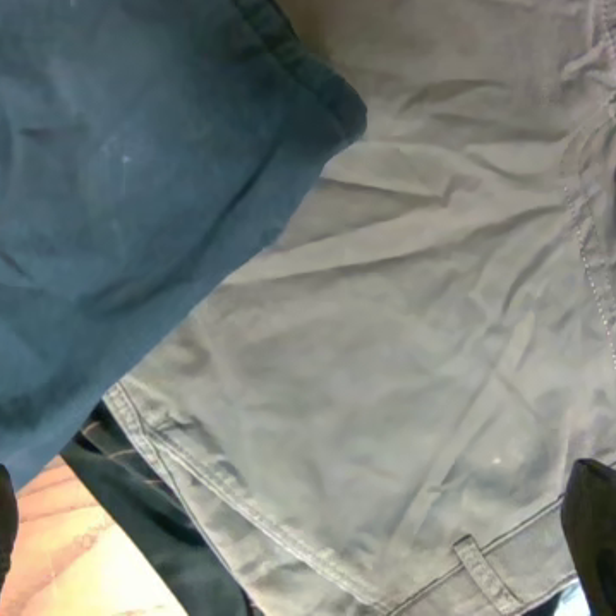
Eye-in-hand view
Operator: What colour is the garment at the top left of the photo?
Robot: Dark blue
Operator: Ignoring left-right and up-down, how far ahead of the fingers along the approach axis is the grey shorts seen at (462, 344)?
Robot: About 0.157 metres
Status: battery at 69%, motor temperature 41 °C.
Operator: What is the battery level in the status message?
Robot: The battery level is 69%.
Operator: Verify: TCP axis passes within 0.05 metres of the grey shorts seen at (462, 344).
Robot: No
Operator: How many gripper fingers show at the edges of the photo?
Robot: Two
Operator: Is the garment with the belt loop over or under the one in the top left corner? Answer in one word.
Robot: Under
